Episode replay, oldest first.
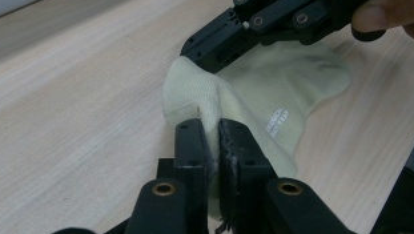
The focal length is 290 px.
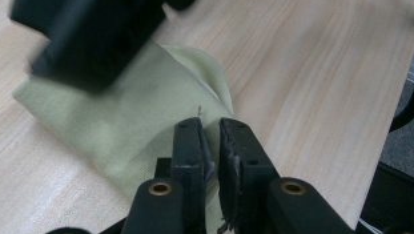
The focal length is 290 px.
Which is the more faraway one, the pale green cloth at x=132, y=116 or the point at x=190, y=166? pale green cloth at x=132, y=116
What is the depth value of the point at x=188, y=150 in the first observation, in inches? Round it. 3
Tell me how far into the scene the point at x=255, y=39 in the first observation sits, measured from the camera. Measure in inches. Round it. 6
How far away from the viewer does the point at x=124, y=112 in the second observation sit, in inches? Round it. 4
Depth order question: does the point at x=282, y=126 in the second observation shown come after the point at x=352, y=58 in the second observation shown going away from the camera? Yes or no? No
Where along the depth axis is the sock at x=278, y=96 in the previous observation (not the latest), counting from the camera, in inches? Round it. 8
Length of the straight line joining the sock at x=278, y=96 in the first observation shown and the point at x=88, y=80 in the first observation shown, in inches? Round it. 5
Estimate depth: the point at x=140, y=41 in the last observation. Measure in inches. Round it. 4
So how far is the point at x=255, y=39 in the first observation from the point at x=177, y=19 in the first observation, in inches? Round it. 3
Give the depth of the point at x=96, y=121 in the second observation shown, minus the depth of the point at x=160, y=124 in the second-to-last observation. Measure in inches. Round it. -2
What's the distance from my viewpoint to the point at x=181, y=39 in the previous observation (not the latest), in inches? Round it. 8
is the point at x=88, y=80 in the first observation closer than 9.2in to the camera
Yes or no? Yes
